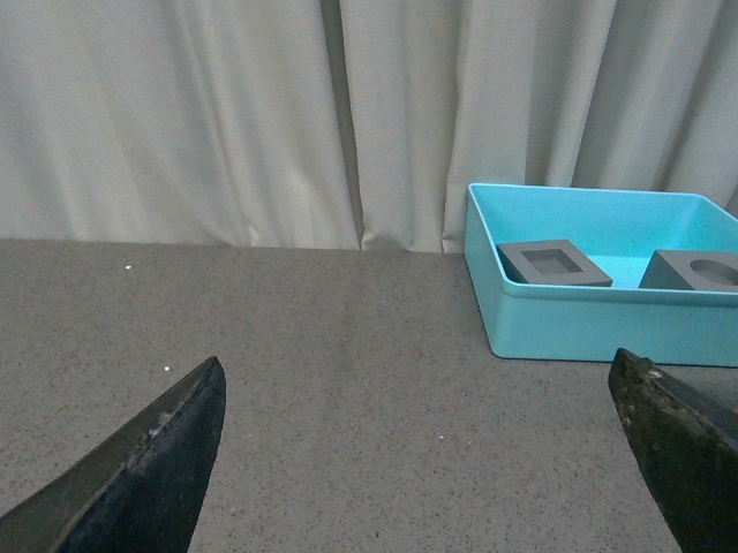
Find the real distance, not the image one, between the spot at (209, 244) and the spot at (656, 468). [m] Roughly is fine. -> 0.66
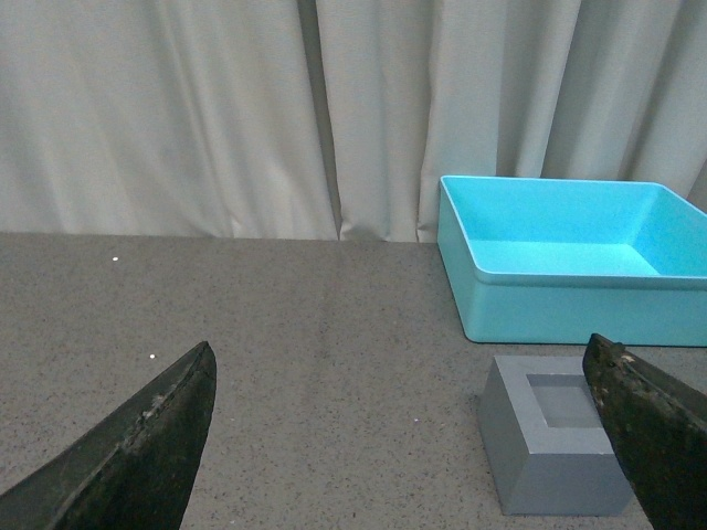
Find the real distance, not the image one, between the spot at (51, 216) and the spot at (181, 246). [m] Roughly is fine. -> 0.21
